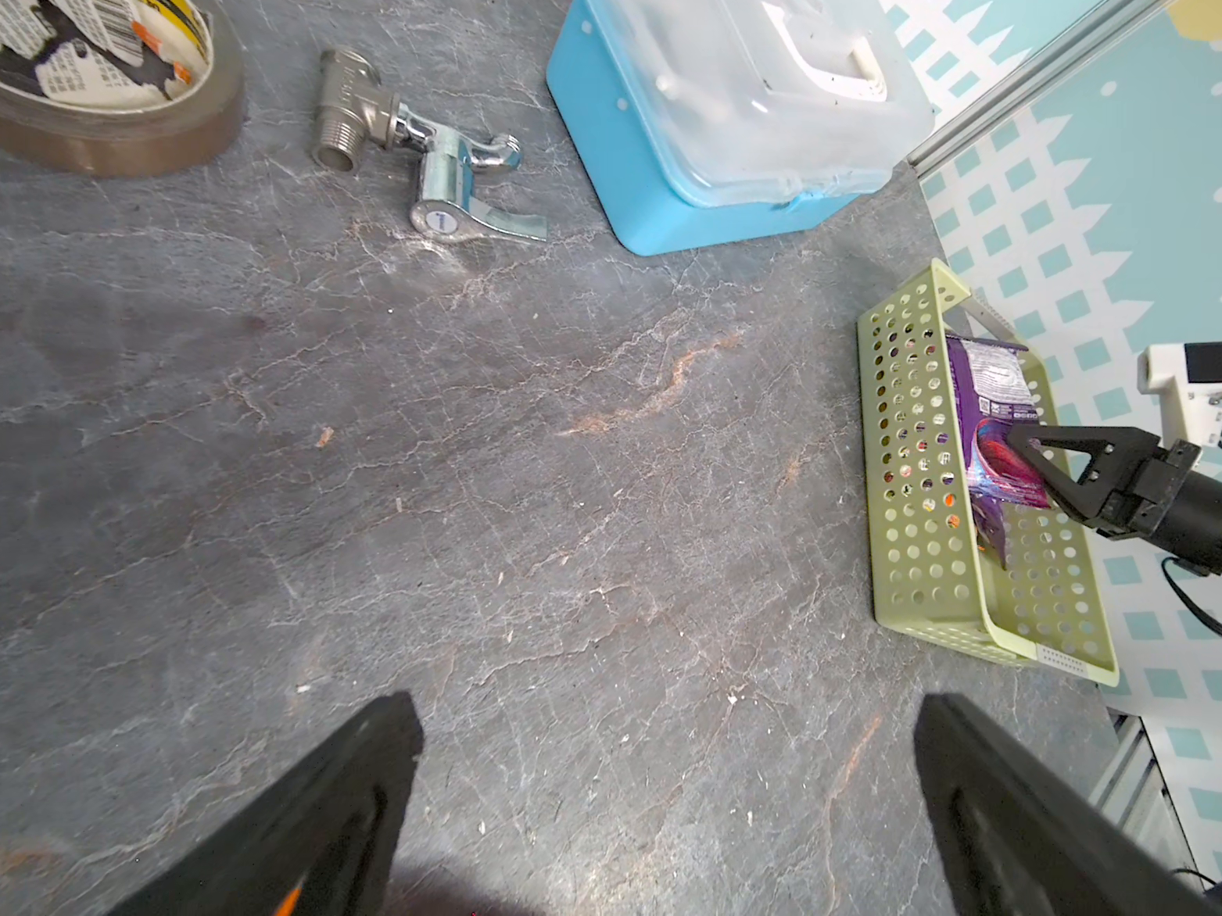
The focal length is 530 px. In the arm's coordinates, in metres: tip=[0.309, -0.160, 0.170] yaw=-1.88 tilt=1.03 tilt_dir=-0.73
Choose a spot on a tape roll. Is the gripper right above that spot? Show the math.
Tape roll: at (105, 142)
Spot straight below the gripper: (437, 708)
Offset right in the picture ≈ -0.152 m
Offset up in the picture ≈ 0.177 m
Picture right, in the arm's axes = (cos(yaw), sin(yaw)) = (cos(-1.88), sin(-1.88)) = (-0.304, -0.953)
Picture up, in the arm's axes = (-sin(yaw), cos(yaw)) = (0.953, -0.304)
Move = offset right × picture right + offset up × picture up = -0.152 × (-0.304, -0.953) + 0.177 × (0.953, -0.304) = (0.215, 0.091) m
Goal = tip + move = (0.309, -0.160) + (0.215, 0.091) = (0.524, -0.069) m
Distance to move = √(0.215² + 0.091²) = 0.233 m
Lined up (within 0.02 m)? 0.233 ≥ 0.02, so no
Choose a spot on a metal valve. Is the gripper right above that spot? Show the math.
Metal valve: at (361, 112)
Spot straight below the gripper: (437, 708)
Offset right in the picture ≈ -0.082 m
Offset up in the picture ≈ 0.240 m
Picture right, in the arm's axes = (cos(yaw), sin(yaw)) = (cos(-1.88), sin(-1.88)) = (-0.304, -0.953)
Picture up, in the arm's axes = (-sin(yaw), cos(yaw)) = (0.953, -0.304)
Move = offset right × picture right + offset up × picture up = -0.082 × (-0.304, -0.953) + 0.240 × (0.953, -0.304) = (0.254, 0.005) m
Goal = tip + move = (0.309, -0.160) + (0.254, 0.005) = (0.563, -0.155) m
Distance to move = √(0.254² + 0.005²) = 0.254 m
Lined up (within 0.02 m)? 0.254 ≥ 0.02, so no
